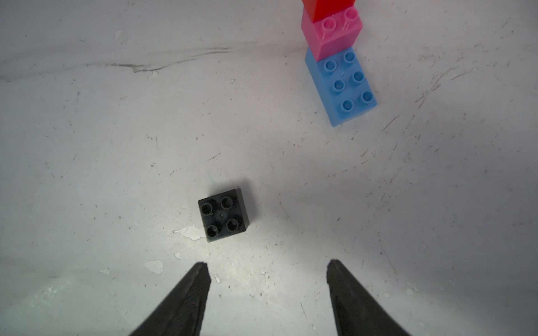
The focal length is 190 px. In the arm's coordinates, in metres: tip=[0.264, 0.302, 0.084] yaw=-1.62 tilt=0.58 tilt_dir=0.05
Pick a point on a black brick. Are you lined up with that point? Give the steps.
Black brick: pixel (224, 214)
Going straight down, the gripper lands at: (271, 237)
Gap right in the image ≈ -0.037 m
Gap up in the image ≈ 0.019 m
Image right, in the arm's axes = (cos(yaw), sin(yaw)) = (cos(-1.62), sin(-1.62)) = (-0.049, -0.999)
Image up, in the arm's axes = (-sin(yaw), cos(yaw)) = (0.999, -0.049)
Move = gap right × image right + gap up × image up = -0.037 × (-0.049, -0.999) + 0.019 × (0.999, -0.049) = (0.021, 0.036) m
Goal = tip + move = (0.264, 0.302) + (0.021, 0.036) = (0.285, 0.338) m
Distance to move = √(0.021² + 0.036²) = 0.042 m
Lined up (within 0.02 m)? 0.042 ≥ 0.02, so no
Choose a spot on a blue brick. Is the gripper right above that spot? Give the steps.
Blue brick: pixel (347, 87)
Going straight down, the gripper lands at: (271, 237)
Gap right in the image ≈ 0.060 m
Gap up in the image ≈ 0.114 m
Image right, in the arm's axes = (cos(yaw), sin(yaw)) = (cos(-1.62), sin(-1.62)) = (-0.049, -0.999)
Image up, in the arm's axes = (-sin(yaw), cos(yaw)) = (0.999, -0.049)
Move = gap right × image right + gap up × image up = 0.060 × (-0.049, -0.999) + 0.114 × (0.999, -0.049) = (0.111, -0.066) m
Goal = tip + move = (0.264, 0.302) + (0.111, -0.066) = (0.375, 0.236) m
Distance to move = √(0.111² + (-0.066)²) = 0.129 m
Lined up (within 0.02 m)? 0.129 ≥ 0.02, so no
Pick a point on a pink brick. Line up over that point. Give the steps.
Pink brick: pixel (328, 34)
Going straight down, the gripper lands at: (271, 237)
Gap right in the image ≈ 0.040 m
Gap up in the image ≈ 0.138 m
Image right, in the arm's axes = (cos(yaw), sin(yaw)) = (cos(-1.62), sin(-1.62)) = (-0.049, -0.999)
Image up, in the arm's axes = (-sin(yaw), cos(yaw)) = (0.999, -0.049)
Move = gap right × image right + gap up × image up = 0.040 × (-0.049, -0.999) + 0.138 × (0.999, -0.049) = (0.136, -0.047) m
Goal = tip + move = (0.264, 0.302) + (0.136, -0.047) = (0.400, 0.255) m
Distance to move = √(0.136² + (-0.047)²) = 0.144 m
Lined up before the move (within 0.02 m)? 0.144 ≥ 0.02, so no
